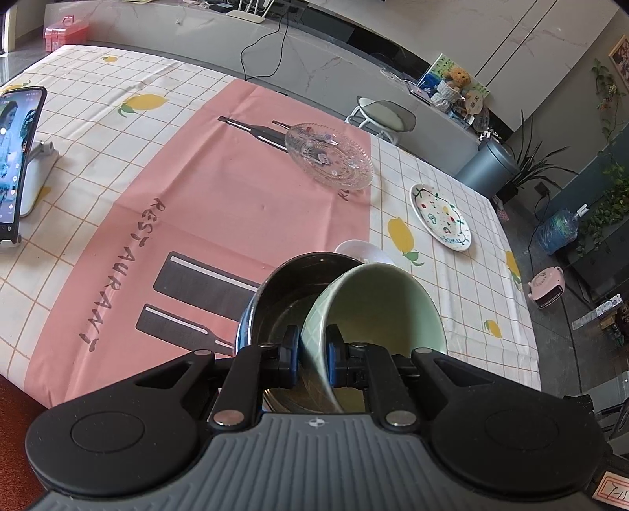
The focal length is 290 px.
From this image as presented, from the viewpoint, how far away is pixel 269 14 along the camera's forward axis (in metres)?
1.150

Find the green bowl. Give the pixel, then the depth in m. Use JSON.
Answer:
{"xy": [377, 311], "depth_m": 0.189}

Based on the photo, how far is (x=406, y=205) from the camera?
1.545 ft

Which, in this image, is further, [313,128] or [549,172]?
[549,172]

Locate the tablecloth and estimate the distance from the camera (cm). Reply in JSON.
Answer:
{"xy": [118, 130], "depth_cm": 30.5}

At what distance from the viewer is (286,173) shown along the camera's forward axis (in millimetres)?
385

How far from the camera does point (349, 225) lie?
38.4 cm

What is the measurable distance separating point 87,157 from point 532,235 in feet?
8.347

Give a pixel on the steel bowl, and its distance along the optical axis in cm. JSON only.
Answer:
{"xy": [283, 299], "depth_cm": 18.1}

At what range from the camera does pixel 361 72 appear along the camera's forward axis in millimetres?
1224

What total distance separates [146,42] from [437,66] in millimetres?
1669

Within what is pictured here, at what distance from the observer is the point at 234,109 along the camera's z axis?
0.421 m

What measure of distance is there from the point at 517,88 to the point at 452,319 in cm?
176.6

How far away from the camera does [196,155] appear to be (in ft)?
1.106

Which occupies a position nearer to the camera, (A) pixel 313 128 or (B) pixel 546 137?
(A) pixel 313 128

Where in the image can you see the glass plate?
[328,155]

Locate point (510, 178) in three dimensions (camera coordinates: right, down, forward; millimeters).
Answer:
(1046, -456, 1284)

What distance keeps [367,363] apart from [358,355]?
0.013 meters

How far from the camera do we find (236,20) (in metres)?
1.053

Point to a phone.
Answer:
[16,157]

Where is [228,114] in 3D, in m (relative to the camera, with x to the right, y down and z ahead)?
(-0.136, -0.235, 0.409)

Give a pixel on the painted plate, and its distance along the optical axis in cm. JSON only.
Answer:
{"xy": [440, 216], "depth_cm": 49.4}

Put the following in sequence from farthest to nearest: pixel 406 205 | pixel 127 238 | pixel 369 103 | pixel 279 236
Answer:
pixel 369 103
pixel 406 205
pixel 279 236
pixel 127 238
